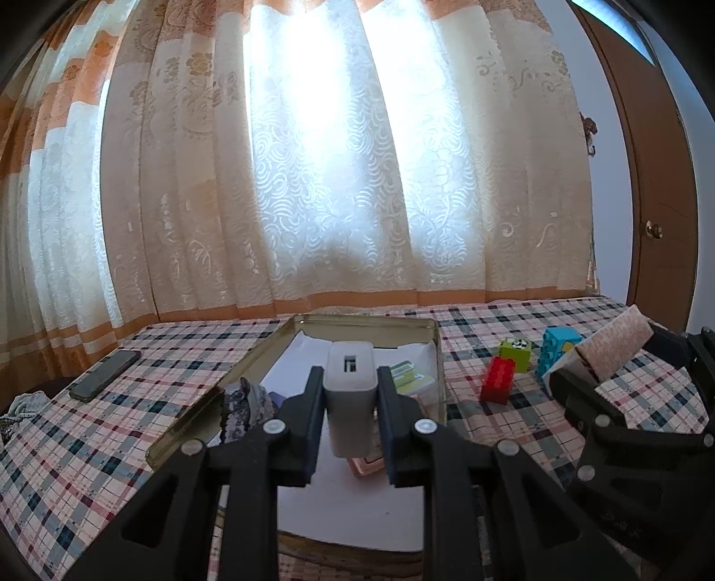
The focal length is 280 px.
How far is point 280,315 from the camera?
533 mm

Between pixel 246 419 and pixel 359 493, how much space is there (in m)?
0.099

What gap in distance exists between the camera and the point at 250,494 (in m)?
0.049

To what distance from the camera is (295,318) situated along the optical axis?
0.375 m

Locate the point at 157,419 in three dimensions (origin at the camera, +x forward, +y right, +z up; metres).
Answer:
(0.237, -0.220, -0.131)

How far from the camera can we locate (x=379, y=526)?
0.428 ft

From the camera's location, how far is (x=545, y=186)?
41.0cm

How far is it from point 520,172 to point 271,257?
517 millimetres

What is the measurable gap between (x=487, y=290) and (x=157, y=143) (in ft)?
2.524

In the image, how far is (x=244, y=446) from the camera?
66 mm

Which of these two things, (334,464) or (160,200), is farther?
(160,200)

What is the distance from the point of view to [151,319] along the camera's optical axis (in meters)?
0.545

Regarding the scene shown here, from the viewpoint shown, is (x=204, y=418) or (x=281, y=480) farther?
(x=204, y=418)

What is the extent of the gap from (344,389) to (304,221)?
0.442 m

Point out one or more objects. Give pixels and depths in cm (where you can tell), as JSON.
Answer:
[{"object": "gold metal tray", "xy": [435, 349]}, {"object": "white charger block", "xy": [350, 393], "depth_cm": 10.3}, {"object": "phone", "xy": [104, 375]}]

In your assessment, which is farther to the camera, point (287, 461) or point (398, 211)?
point (398, 211)

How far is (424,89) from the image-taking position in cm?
36.5

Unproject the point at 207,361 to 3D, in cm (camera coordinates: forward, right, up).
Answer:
(37.4, -21.9, -8.5)
